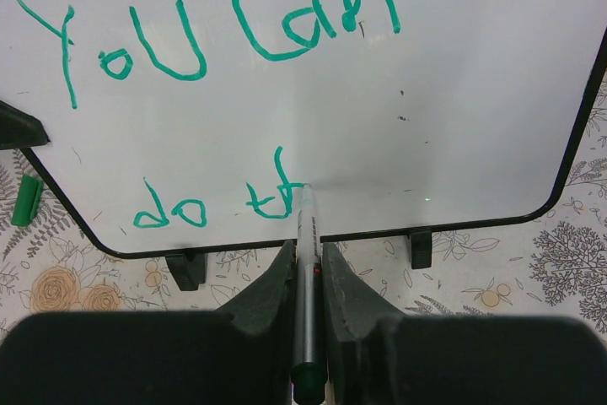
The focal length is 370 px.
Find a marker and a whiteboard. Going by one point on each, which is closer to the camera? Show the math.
Marker: at (308, 371), depth: about 8.7 cm
Whiteboard: at (400, 101), depth: about 18.3 cm
Compare the depths: 8.7 < 18.3
Closer: marker
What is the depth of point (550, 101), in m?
0.183
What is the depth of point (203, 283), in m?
0.264
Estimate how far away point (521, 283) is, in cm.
24.5
